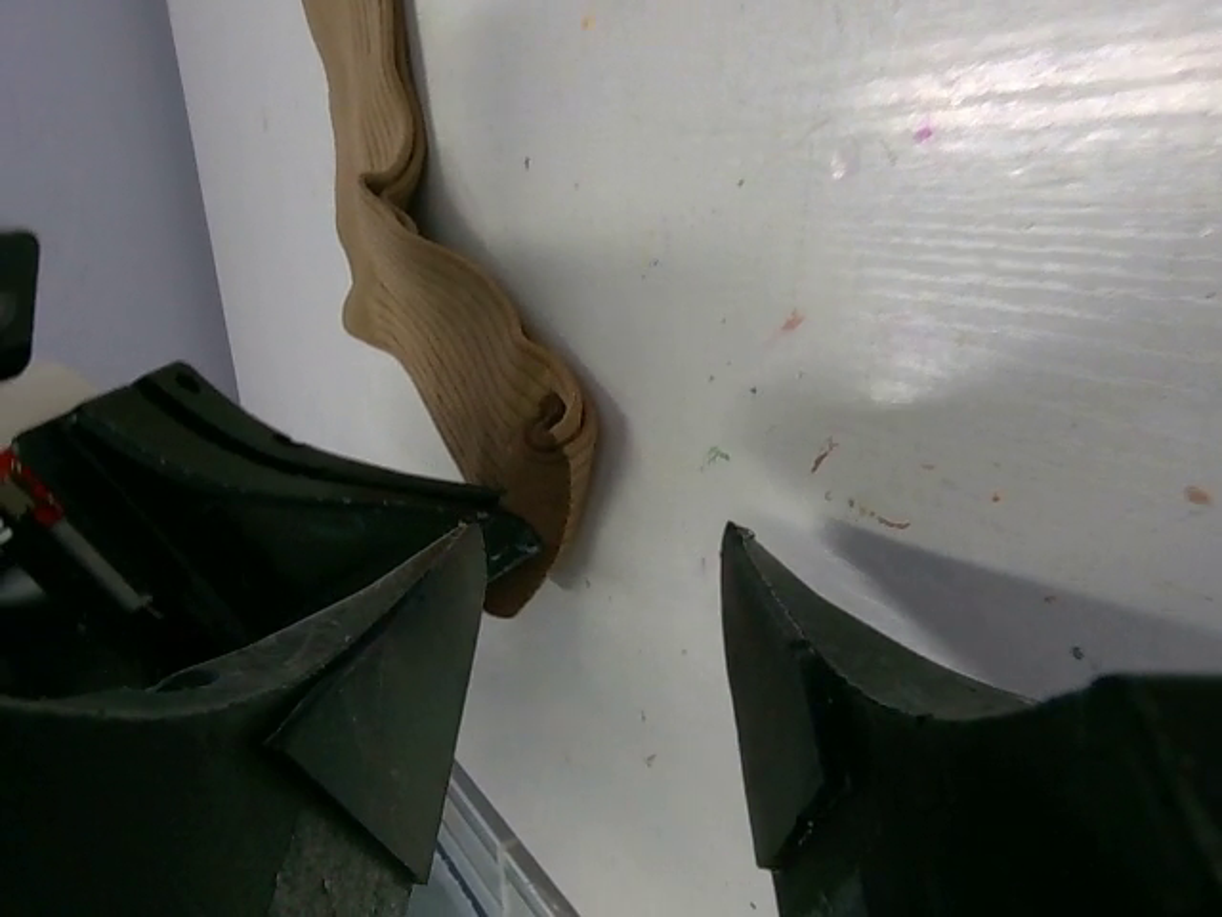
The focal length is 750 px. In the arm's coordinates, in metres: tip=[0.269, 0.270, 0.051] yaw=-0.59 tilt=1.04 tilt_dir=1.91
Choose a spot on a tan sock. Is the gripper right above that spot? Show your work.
Tan sock: at (510, 411)
Spot straight below the gripper: (744, 502)
Offset right in the picture ≈ -0.089 m
Offset up in the picture ≈ 0.003 m
Picture right, in the arm's axes = (cos(yaw), sin(yaw)) = (cos(-0.59), sin(-0.59)) = (0.831, -0.556)
Picture up, in the arm's axes = (-sin(yaw), cos(yaw)) = (0.556, 0.831)
Move = offset right × picture right + offset up × picture up = -0.089 × (0.831, -0.556) + 0.003 × (0.556, 0.831) = (-0.072, 0.052) m
Goal = tip + move = (0.269, 0.270) + (-0.072, 0.052) = (0.197, 0.322) m
Length of the move = √((-0.072)² + 0.052²) = 0.089 m
Lined up (within 0.02 m)? 0.089 ≥ 0.02, so no
